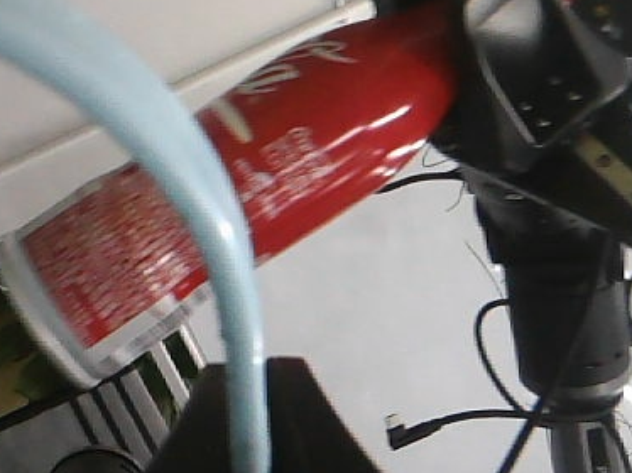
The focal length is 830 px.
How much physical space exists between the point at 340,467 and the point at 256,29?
1.379m

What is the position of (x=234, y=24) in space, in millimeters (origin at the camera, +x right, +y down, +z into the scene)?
(-141, -364, 1400)

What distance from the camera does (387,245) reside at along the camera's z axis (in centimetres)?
122.6

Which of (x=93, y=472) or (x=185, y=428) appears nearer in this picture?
(x=185, y=428)

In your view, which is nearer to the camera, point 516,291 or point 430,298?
point 516,291

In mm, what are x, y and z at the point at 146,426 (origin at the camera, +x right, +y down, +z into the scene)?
(-260, 291, 1259)

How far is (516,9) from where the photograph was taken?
0.266 meters

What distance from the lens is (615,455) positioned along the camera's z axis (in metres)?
0.468

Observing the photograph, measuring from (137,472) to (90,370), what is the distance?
32.6 centimetres

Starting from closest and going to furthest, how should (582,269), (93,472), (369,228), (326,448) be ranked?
1. (326,448)
2. (582,269)
3. (93,472)
4. (369,228)

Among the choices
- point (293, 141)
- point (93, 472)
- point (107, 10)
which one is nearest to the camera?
point (293, 141)

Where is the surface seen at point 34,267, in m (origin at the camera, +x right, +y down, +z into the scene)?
(-0.063, 0.007, 0.183)

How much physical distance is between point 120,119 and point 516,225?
345 mm

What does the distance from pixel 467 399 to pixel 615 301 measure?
0.902 meters

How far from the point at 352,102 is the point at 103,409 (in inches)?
42.07

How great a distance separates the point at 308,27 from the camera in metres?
1.402

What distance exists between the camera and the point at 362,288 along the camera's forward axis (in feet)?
4.073

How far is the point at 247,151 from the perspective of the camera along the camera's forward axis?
0.217 metres

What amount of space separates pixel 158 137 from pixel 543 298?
0.370m

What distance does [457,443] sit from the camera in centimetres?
132.5

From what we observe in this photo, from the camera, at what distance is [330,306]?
1248 millimetres

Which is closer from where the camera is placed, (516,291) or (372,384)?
(516,291)

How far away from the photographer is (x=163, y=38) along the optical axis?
1.393m
